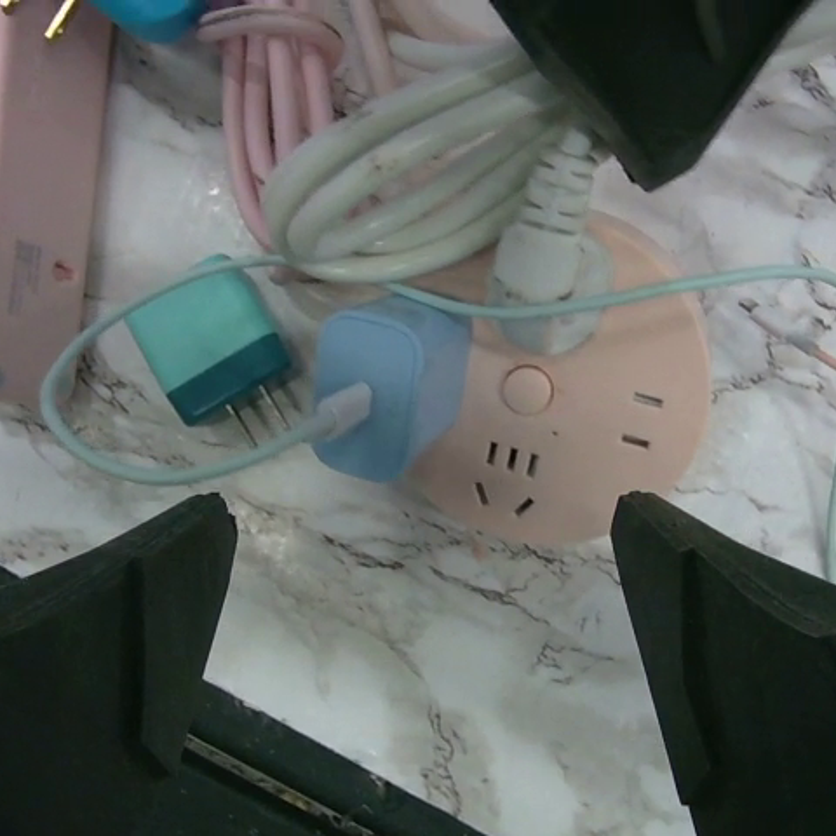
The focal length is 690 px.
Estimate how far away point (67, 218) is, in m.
0.22
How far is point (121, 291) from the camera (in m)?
0.24
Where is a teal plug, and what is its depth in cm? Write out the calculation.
Location: (208, 338)
Opposite edges: (164, 392), (278, 332)
Size in pixels = sqrt((278 - 164)^2 + (392 - 332)^2) = 129 px
Real size ≈ 4.1 cm
Depth = focal length * real size / size in pixels = 690 * 4.1 / 129 = 21.9 cm
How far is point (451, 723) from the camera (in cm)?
25.1
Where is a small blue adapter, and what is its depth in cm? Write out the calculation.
Location: (401, 347)
Opposite edges: (376, 481), (400, 298)
Size in pixels = sqrt((400 - 376)^2 + (481 - 298)^2) = 185 px
Real size ≈ 4.7 cm
Depth = focal length * real size / size in pixels = 690 * 4.7 / 185 = 17.5 cm
